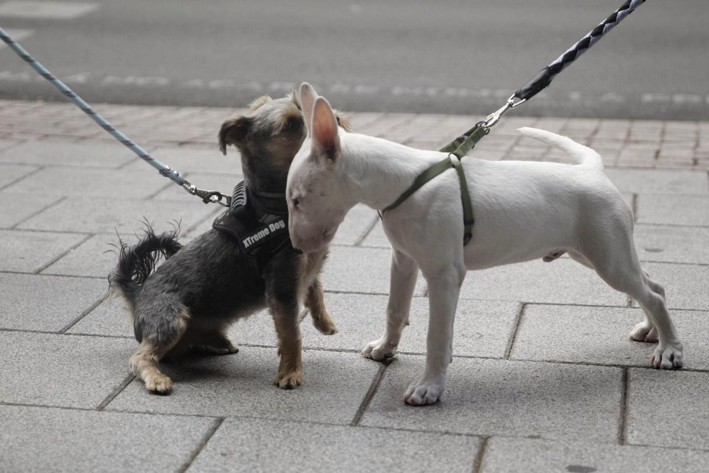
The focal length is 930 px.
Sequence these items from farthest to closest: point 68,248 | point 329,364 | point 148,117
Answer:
point 148,117 > point 68,248 > point 329,364

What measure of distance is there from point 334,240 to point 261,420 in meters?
2.29

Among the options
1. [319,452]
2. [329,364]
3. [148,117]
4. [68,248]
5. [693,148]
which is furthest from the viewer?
[148,117]

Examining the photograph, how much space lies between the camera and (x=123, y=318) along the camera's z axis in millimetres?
4668

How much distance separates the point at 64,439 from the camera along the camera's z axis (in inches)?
136

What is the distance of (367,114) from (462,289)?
4277 mm

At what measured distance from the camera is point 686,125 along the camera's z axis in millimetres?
8375

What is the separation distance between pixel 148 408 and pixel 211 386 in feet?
1.05

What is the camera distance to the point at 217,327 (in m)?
4.11

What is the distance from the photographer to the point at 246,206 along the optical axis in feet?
13.1

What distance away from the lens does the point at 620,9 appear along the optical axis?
430 cm

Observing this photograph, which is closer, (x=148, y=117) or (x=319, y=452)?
(x=319, y=452)

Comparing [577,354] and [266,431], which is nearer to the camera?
[266,431]

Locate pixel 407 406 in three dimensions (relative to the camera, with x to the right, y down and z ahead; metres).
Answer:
(0.21, 0.68, 3.71)

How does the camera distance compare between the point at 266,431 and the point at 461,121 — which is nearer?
the point at 266,431

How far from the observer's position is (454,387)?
388 cm

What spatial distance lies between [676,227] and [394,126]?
128 inches

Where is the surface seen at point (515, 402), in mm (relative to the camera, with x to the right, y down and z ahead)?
(646, 667, 3719)

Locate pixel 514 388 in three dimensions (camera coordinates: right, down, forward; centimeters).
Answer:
(67, 63, 385)

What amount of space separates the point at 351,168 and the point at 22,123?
618cm

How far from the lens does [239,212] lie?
4008 millimetres

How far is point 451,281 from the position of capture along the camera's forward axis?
11.8 ft

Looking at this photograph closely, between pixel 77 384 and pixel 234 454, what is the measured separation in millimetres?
978
